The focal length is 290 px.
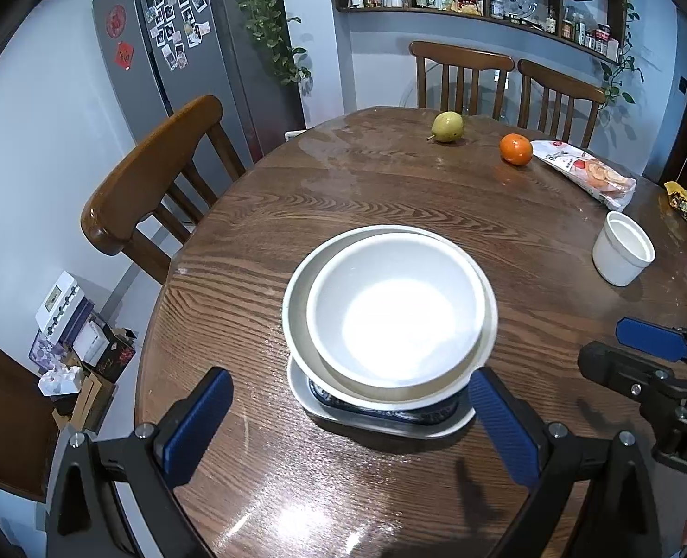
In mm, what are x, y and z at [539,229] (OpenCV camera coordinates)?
(253, -66, 300)

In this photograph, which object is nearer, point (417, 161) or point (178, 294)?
point (178, 294)

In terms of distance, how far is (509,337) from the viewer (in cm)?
22.2

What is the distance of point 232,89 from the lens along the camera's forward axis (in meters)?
0.86

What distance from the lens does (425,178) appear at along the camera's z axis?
382mm

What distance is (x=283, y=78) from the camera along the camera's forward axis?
1.08m

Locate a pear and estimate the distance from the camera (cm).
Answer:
(448, 126), 41.7 cm

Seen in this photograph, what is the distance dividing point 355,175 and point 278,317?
0.24m

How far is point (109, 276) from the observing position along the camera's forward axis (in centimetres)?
125.9

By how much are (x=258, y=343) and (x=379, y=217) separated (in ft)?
0.66

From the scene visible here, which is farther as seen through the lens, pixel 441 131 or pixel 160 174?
pixel 441 131

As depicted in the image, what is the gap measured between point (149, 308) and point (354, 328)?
1.50m

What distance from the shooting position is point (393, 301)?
0.724ft

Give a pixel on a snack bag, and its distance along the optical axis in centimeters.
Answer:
(585, 169), 32.4 centimeters

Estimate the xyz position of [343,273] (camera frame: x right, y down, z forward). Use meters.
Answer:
(0.000, -0.004, 0.212)

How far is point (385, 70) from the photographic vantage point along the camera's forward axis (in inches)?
44.78

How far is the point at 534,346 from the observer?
0.696 ft

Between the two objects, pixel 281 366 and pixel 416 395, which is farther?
pixel 281 366

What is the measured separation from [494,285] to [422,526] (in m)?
0.23
